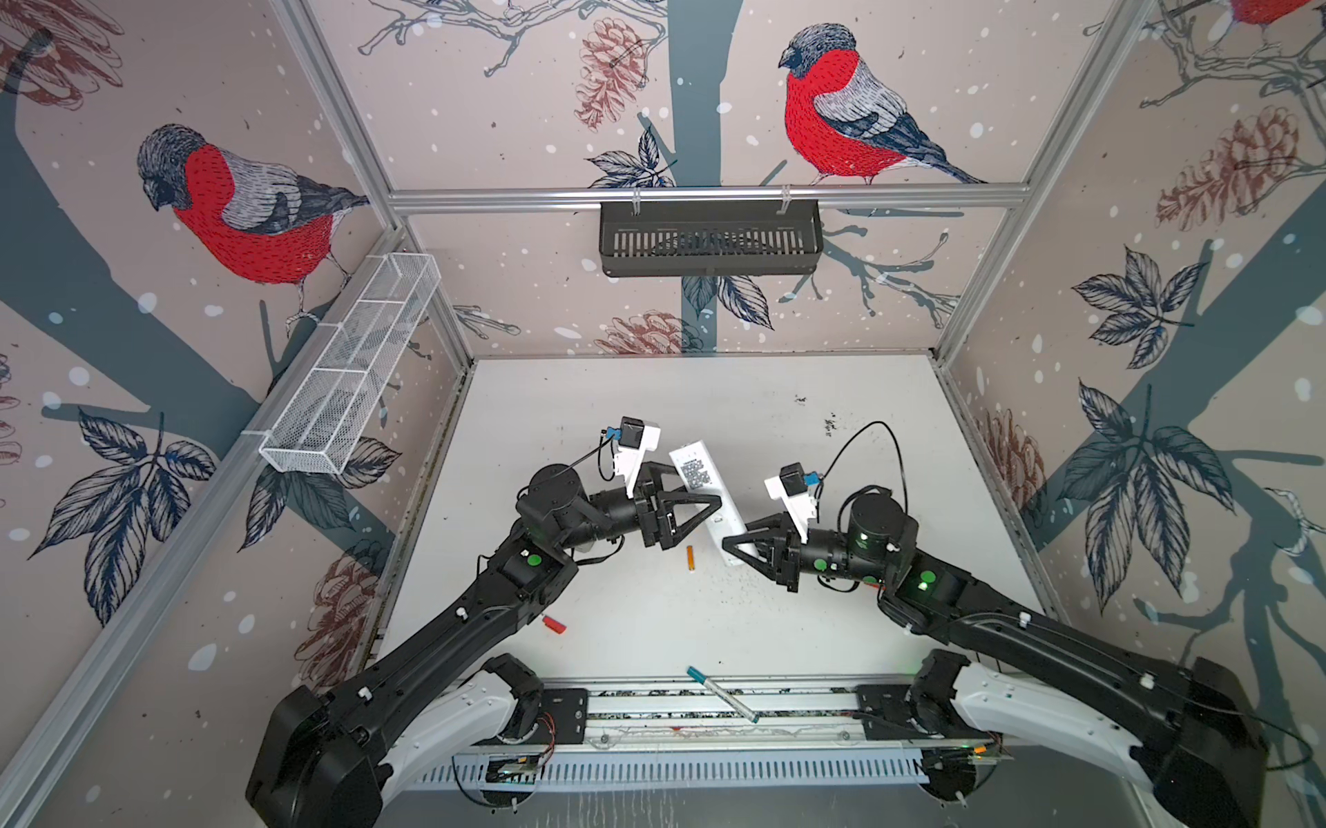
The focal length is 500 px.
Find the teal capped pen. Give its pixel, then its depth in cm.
(690, 671), 78.7 cm
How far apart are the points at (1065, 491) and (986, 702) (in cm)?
45.9
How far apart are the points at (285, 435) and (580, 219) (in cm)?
64.2
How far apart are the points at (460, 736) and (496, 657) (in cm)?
11.4
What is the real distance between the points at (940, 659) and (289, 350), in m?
1.029
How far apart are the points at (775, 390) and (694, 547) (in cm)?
43.9
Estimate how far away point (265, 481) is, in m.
0.703
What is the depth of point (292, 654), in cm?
74.5
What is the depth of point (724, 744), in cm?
72.8
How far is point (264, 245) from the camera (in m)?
0.712
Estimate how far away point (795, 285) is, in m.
1.161
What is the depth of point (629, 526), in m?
0.612
